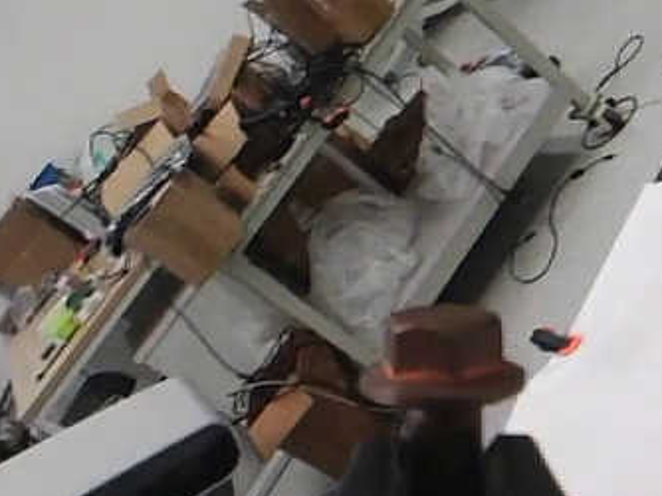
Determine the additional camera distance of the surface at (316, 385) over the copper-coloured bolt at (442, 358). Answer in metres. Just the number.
2.41
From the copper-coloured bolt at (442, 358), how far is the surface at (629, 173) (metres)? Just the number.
2.36
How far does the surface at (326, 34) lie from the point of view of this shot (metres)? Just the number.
2.60
